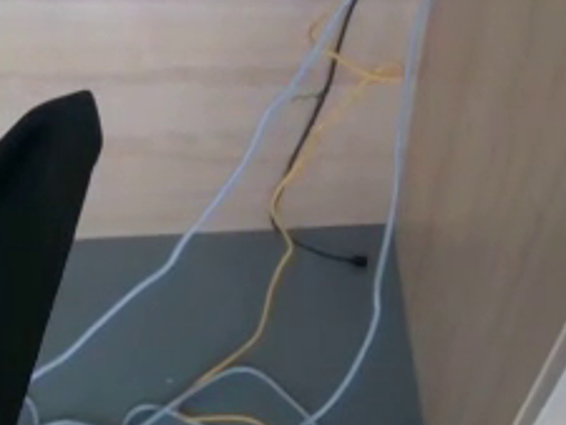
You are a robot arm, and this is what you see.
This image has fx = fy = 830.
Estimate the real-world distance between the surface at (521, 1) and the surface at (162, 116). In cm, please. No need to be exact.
54 centimetres
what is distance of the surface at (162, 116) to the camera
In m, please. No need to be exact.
1.06 metres
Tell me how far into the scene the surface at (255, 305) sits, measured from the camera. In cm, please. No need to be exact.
117 centimetres
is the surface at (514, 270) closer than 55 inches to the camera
yep
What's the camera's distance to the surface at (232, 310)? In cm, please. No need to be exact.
117 centimetres
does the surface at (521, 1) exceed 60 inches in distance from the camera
nope
